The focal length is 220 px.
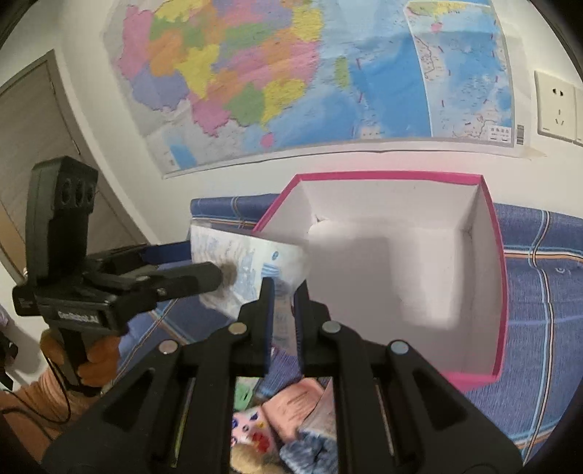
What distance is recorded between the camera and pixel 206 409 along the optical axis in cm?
4.5

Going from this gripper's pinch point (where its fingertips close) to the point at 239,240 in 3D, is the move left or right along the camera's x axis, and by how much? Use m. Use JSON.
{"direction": "left", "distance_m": 0.029}

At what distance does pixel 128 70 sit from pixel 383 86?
0.674m

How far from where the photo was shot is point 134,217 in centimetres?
124.6

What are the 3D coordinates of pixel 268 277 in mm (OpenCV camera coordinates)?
(-8, 28, 131)

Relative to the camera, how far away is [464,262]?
0.232 m

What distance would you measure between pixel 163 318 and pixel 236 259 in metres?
0.346

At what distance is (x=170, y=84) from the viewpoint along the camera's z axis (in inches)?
15.35

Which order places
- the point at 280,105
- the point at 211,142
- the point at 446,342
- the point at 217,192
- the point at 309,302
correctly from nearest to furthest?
the point at 309,302, the point at 446,342, the point at 280,105, the point at 211,142, the point at 217,192

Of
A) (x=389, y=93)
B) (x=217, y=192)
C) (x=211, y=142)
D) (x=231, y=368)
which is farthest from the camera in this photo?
(x=217, y=192)

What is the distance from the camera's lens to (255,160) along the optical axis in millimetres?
432

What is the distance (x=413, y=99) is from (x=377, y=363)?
0.291m

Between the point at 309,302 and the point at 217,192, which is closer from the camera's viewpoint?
the point at 309,302

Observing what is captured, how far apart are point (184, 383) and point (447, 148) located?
0.350 m

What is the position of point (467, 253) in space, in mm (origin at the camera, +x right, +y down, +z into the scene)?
(262, 34, 237)

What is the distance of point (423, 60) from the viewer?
0.557 feet

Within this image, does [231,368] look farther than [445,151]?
No

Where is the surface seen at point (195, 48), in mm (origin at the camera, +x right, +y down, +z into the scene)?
(-167, -344, 298)

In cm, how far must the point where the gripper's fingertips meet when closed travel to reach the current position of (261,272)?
2.1

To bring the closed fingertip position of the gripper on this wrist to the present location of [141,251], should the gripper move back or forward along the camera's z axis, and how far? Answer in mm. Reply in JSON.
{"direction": "forward", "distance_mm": 49}

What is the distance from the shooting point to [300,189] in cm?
37.5

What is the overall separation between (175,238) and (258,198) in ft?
2.690

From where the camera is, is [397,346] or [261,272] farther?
[261,272]

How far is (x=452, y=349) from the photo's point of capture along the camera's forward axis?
6.38 inches

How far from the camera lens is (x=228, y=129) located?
41.1 centimetres

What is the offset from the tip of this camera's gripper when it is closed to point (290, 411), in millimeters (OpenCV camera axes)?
(8, 158, 53)

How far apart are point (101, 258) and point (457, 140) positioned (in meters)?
0.420
